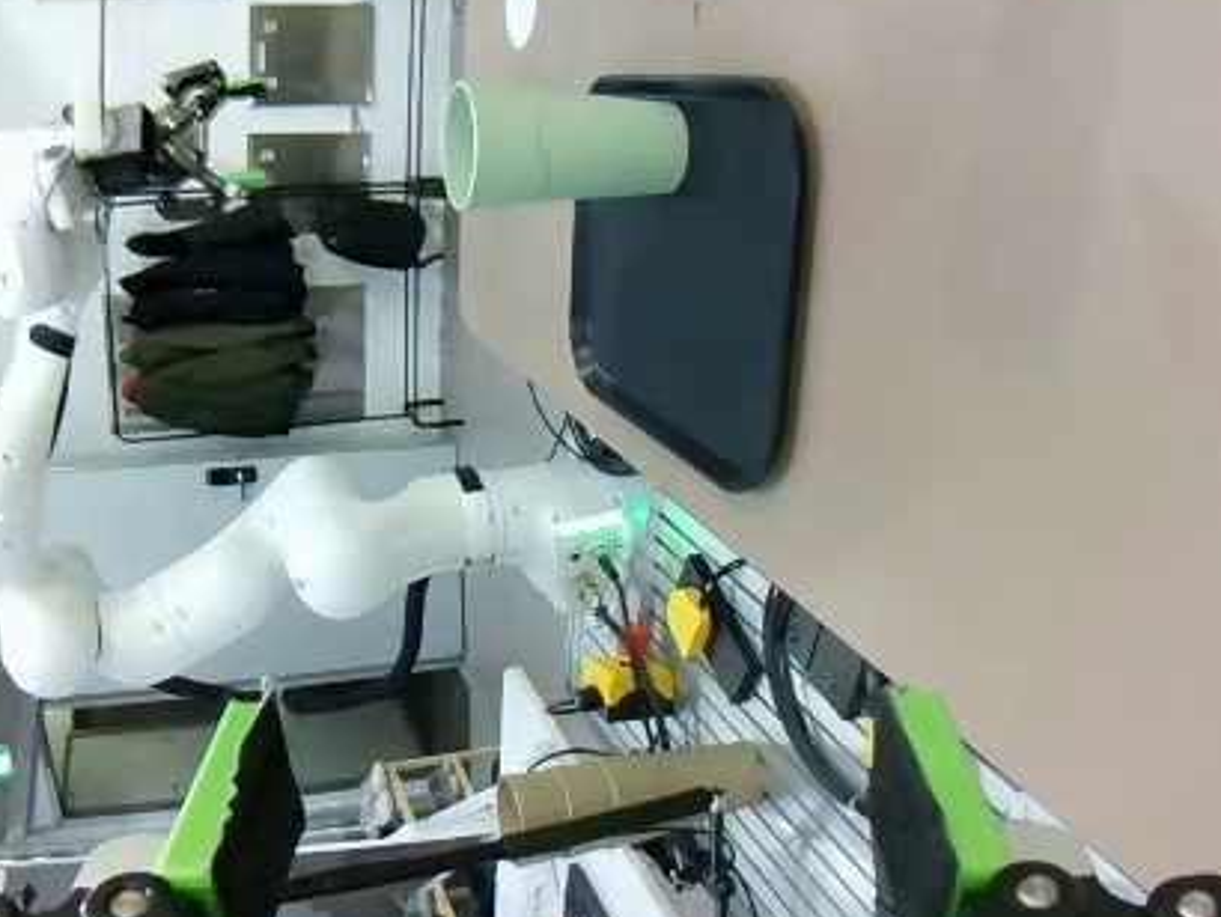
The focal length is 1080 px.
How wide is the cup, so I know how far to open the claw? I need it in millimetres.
72

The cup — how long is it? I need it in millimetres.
168

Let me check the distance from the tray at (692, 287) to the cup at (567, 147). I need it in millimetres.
135

